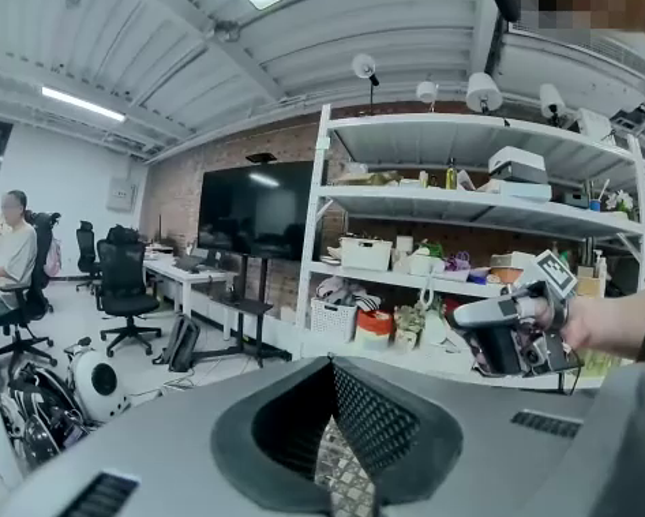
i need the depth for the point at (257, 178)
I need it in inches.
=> 58.9in
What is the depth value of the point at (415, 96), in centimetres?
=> 143.8cm
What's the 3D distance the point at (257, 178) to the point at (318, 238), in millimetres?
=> 714mm
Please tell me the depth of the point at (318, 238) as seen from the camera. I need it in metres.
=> 1.296m
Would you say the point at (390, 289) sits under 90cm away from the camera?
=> No
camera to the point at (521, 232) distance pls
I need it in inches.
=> 44.6in
